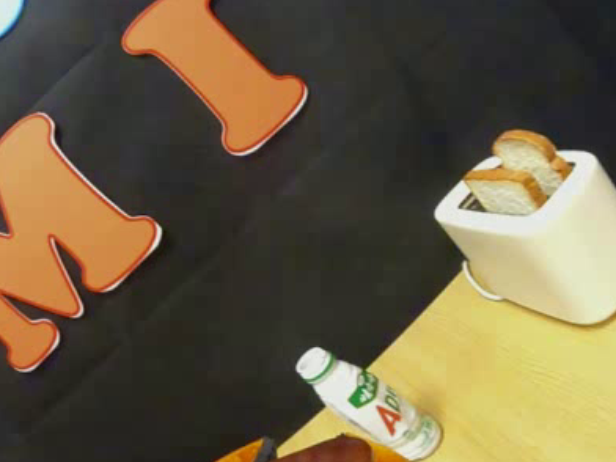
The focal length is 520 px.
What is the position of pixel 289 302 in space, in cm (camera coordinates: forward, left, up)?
(77.5, 2.8, -12.7)

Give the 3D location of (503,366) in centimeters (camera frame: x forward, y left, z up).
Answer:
(48.8, -20.8, -16.5)

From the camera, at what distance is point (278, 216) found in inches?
29.69

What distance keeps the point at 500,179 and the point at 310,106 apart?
1.302 ft

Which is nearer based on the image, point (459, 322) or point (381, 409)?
point (381, 409)

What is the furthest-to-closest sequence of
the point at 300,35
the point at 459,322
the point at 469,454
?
the point at 300,35
the point at 459,322
the point at 469,454

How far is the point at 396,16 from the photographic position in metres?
0.749

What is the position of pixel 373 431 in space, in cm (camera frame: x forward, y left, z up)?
(43.9, -6.2, -21.6)

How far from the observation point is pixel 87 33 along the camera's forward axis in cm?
66.7

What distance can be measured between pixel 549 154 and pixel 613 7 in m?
0.499

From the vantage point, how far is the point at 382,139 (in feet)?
2.526

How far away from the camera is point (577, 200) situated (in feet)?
1.218

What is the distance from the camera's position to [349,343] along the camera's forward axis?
0.806 m

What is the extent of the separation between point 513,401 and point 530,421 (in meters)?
0.042

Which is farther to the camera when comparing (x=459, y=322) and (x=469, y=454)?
(x=459, y=322)

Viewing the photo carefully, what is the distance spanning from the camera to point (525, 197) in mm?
400

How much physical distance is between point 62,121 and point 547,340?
721 mm

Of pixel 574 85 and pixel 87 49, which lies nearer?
pixel 87 49

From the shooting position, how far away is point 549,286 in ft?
1.396

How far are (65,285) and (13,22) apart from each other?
48.8cm

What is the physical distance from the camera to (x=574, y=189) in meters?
0.372

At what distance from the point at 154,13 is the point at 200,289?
49.1 centimetres

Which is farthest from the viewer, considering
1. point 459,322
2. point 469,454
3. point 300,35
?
point 300,35
